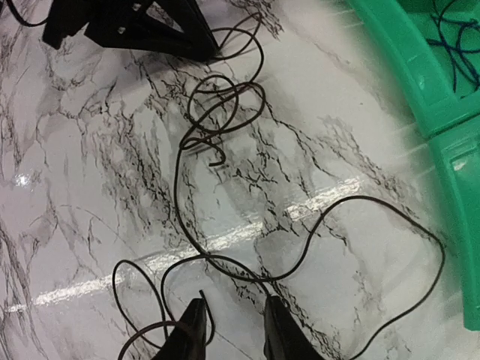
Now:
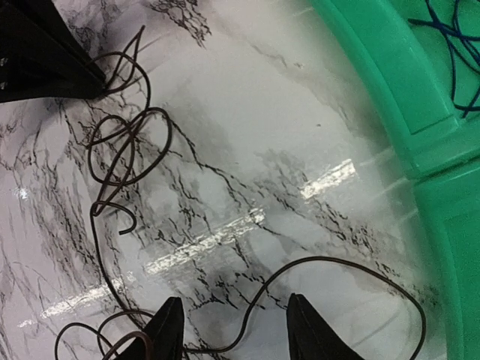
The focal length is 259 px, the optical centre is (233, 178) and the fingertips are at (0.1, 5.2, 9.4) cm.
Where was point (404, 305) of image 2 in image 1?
[423, 243]
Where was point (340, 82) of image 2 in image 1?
[376, 77]
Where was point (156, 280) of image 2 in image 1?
[229, 212]
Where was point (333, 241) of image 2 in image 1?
[372, 184]
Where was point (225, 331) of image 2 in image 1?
[285, 258]
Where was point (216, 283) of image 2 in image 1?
[283, 213]
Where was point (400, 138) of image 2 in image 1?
[420, 108]
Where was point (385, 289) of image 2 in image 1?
[409, 228]
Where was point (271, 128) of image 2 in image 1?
[329, 101]
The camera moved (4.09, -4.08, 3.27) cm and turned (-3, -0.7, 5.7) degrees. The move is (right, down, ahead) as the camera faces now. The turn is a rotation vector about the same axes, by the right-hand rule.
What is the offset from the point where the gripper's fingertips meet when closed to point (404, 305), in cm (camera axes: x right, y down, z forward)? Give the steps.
In image 1: (423, 243)
Lens distortion: too large to triangulate
Depth: about 9.9 cm
Right of the camera: about 8.5 cm
Down from the camera: about 6.4 cm
From the fingertips = (right, down, depth) - fingertips = (8.5, 6.4, 9.9) - (0.1, 5.2, 9.4) = (8.4, 1.2, 0.5) cm
Would the fingertips close on that exact spot? no
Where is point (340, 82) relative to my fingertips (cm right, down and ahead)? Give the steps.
In image 1: (376, 77)
Lens distortion: too large to triangulate
Depth: about 11.7 cm
Right of the camera: about 5.4 cm
Down from the camera: about -4.8 cm
From the fingertips = (right, down, depth) - fingertips = (5.4, -4.8, 11.7) - (0.1, 5.2, 9.4) = (5.3, -10.0, 2.3) cm
Would the fingertips close on that exact spot? no
